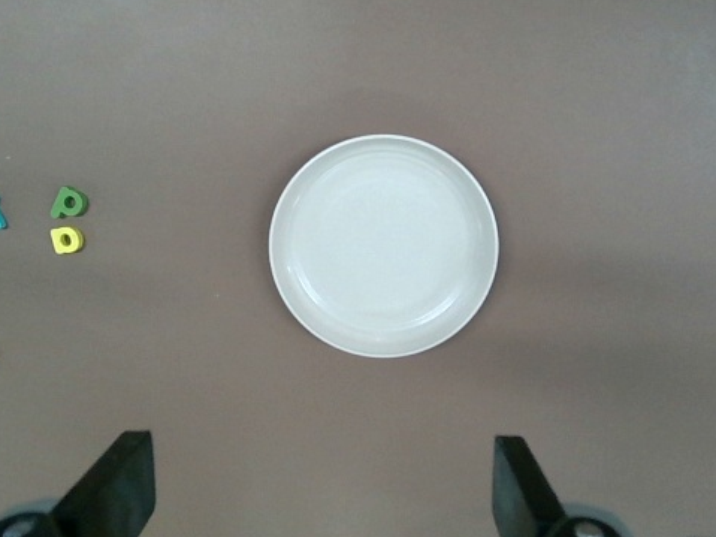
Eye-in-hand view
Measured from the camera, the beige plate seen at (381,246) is 21 in away.
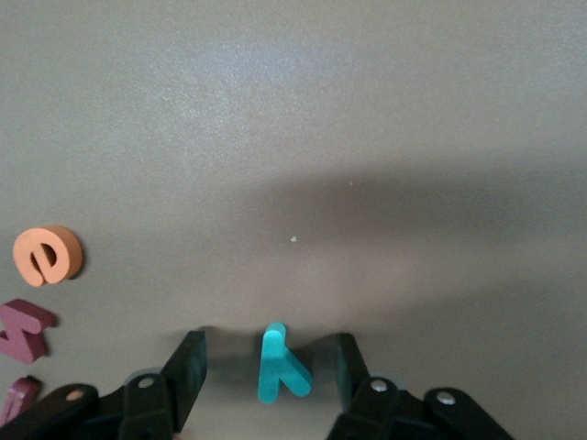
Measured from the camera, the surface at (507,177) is 5 in away.
